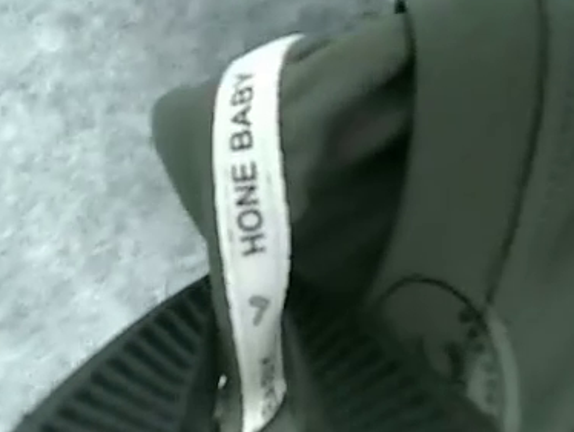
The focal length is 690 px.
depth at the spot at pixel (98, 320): 0.145 meters
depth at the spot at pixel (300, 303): 0.117 meters
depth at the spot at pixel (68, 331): 0.146 meters
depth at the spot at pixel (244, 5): 0.127 meters
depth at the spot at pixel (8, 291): 0.145 meters
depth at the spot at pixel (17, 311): 0.146 meters
